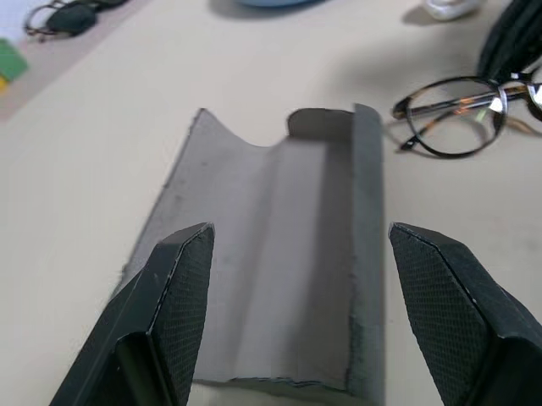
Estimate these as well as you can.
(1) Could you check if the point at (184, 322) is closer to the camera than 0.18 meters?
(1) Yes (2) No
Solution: (1) Yes
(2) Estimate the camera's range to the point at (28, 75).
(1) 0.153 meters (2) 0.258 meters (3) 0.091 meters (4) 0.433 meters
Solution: (4) 0.433 meters
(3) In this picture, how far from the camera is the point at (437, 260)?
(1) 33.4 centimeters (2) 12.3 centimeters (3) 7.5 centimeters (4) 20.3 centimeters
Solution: (3) 7.5 centimeters
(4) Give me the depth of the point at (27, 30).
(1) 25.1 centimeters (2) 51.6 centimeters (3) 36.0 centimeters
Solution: (2) 51.6 centimeters
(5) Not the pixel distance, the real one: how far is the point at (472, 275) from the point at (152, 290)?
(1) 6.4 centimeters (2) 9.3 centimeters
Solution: (1) 6.4 centimeters
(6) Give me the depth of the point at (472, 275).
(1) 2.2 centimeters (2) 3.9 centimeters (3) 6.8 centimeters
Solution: (3) 6.8 centimeters
